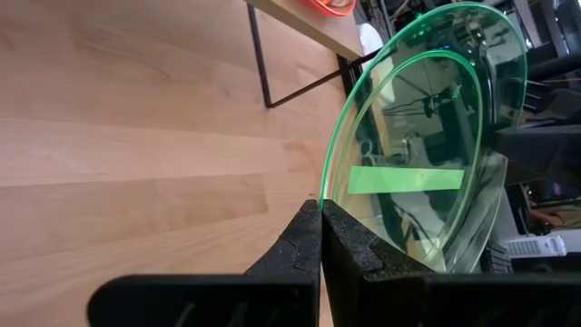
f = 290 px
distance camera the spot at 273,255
6.5 centimetres
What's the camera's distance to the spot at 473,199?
17.7 centimetres
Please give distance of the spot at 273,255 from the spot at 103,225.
20.8 centimetres
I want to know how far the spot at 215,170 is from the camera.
31.0 centimetres
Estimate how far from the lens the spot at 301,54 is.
50.3 centimetres
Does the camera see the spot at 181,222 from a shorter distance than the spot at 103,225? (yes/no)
No
